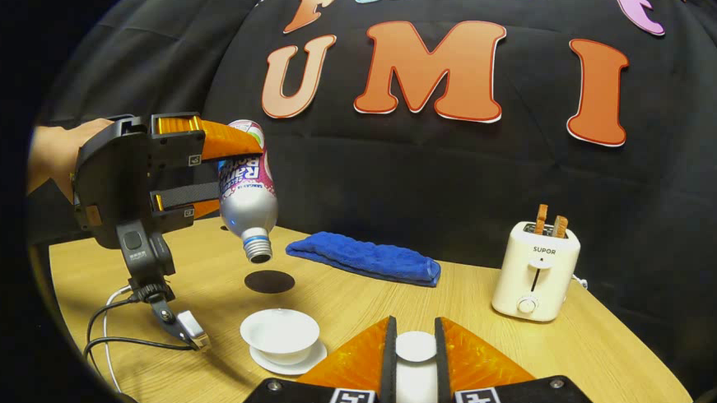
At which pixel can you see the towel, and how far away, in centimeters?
(365, 258), 56.3 centimeters

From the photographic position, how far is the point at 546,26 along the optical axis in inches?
14.00

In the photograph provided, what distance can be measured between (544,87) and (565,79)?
0.059 m

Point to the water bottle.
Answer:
(247, 190)

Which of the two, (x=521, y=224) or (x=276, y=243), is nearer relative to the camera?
(x=521, y=224)

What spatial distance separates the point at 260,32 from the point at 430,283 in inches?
46.90

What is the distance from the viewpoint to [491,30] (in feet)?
1.411

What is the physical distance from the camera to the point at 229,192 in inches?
9.29

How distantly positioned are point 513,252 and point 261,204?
0.352 m

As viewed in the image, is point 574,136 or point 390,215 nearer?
point 574,136

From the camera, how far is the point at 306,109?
0.731 metres

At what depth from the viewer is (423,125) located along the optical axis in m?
0.568

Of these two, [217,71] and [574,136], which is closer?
[574,136]

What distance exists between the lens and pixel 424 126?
1.860 ft

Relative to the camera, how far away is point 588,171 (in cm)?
38.5

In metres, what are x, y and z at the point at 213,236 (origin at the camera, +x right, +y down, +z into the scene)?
(-0.429, 0.110, 0.677)

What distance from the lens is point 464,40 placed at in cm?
46.9

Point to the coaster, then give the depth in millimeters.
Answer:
(269, 281), 462 millimeters

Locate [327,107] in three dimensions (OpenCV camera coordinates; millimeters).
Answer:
(-97, -297, 694)

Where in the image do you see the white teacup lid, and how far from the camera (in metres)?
[416,346], 0.109 metres

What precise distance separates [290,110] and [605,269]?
999 mm
